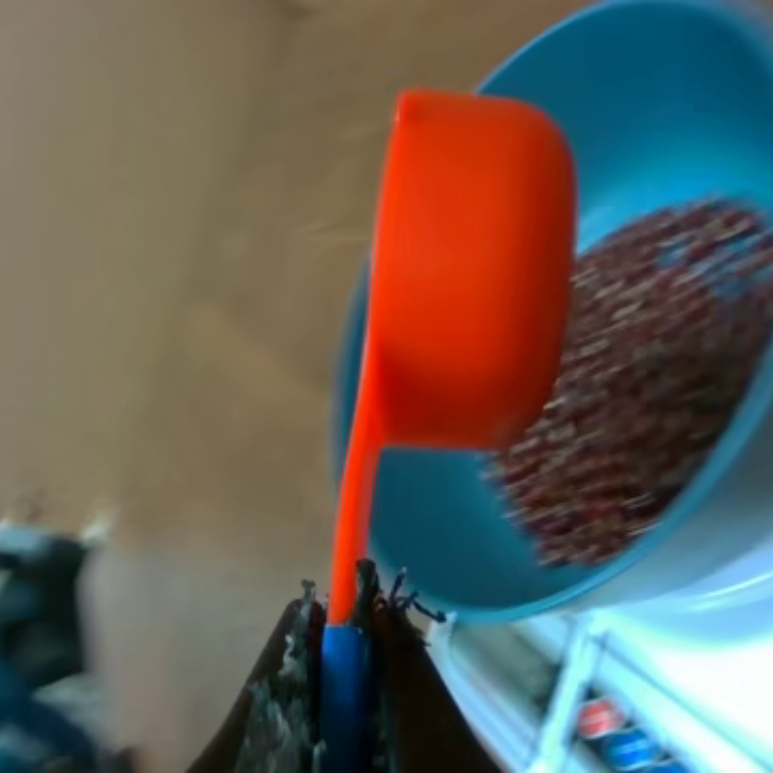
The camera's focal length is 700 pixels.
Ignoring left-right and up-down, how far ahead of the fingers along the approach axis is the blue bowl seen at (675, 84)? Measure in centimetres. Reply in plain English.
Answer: Moving straight along its axis, the tool tip reaches the level of the blue bowl seen at (675, 84) after 13.8 cm.
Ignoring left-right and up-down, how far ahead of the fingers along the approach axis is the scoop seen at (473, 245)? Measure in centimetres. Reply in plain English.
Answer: Moving straight along its axis, the tool tip reaches the level of the scoop seen at (473, 245) after 2.6 cm.
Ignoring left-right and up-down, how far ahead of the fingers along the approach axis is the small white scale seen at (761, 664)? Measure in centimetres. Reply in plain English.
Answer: Moving straight along its axis, the tool tip reaches the level of the small white scale seen at (761, 664) after 6.3 cm.
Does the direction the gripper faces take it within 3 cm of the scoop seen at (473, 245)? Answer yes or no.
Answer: No
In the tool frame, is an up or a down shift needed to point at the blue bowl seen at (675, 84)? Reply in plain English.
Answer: In the end effector's frame, pointing straight at the blue bowl seen at (675, 84) requires the gripper to move up.
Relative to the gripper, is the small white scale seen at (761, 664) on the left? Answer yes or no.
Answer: No
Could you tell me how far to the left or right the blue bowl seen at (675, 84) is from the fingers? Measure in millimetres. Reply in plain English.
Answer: The off-center distance of the blue bowl seen at (675, 84) from the gripper centerline is 85 mm to the right.
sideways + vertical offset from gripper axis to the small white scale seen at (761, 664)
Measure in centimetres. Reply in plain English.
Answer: In the gripper's own frame, pointing the fingers straight at the small white scale seen at (761, 664) calls for a shift of 10.3 cm to the right and 7.0 cm down.
